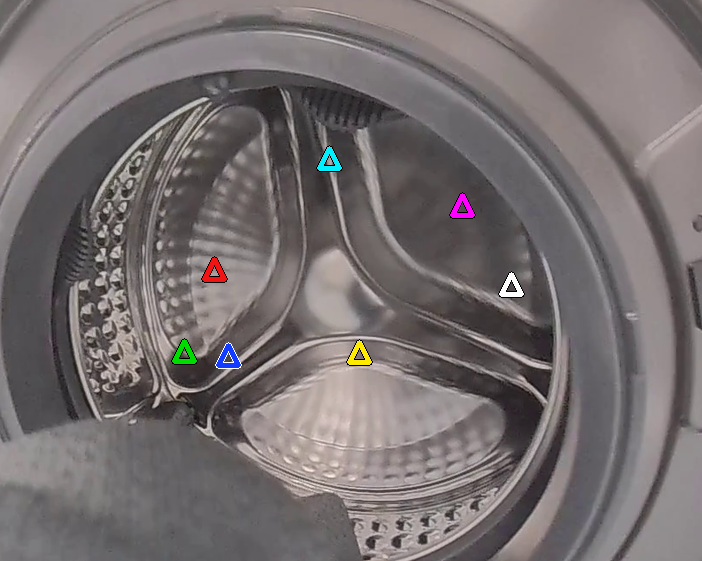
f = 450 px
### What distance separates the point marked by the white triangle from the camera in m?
0.439 m

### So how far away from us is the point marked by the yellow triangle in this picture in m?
0.465 m

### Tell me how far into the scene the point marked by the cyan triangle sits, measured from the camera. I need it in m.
0.440 m

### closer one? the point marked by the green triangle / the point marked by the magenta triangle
the point marked by the magenta triangle

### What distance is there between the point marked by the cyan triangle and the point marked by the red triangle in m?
0.176 m

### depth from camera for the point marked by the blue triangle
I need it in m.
0.500 m

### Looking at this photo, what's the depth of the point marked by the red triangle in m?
0.494 m

